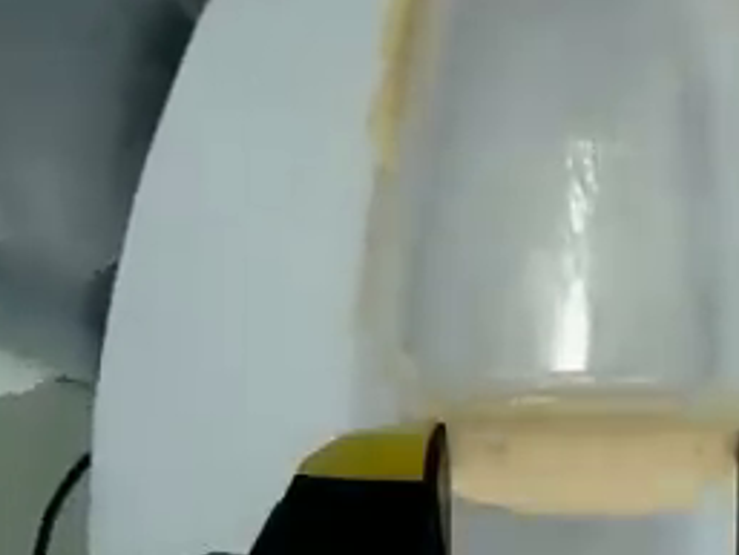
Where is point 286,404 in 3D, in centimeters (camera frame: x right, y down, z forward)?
(-3.2, 4.6, 21.8)

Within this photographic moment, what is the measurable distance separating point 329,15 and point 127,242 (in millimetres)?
135

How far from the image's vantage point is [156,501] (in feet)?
0.720

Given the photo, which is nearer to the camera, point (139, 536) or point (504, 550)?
point (504, 550)

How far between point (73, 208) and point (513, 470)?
0.216 meters

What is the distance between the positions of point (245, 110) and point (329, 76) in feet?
0.130

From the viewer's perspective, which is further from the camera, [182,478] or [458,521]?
[182,478]

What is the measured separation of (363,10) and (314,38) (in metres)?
0.026

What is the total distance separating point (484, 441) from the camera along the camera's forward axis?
0.403 feet

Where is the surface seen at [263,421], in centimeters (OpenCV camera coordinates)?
(-4.1, 5.2, 21.8)

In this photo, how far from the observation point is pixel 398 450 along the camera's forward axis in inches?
4.11

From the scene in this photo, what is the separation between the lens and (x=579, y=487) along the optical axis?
0.407ft

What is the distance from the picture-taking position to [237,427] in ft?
0.721

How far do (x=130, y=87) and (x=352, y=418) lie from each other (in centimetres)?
19.1

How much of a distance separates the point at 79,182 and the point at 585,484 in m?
0.236

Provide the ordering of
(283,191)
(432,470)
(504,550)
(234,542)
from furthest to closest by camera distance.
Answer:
(283,191), (234,542), (504,550), (432,470)

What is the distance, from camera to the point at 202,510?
0.215 m

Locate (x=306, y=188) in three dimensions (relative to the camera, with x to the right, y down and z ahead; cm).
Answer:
(-2.5, -3.4, 23.9)

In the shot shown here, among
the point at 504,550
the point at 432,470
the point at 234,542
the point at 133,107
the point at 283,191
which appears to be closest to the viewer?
the point at 432,470

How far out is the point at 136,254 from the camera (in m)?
0.249

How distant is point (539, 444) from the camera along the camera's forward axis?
0.124 m

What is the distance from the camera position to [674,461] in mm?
118

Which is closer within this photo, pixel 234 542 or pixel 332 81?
pixel 234 542
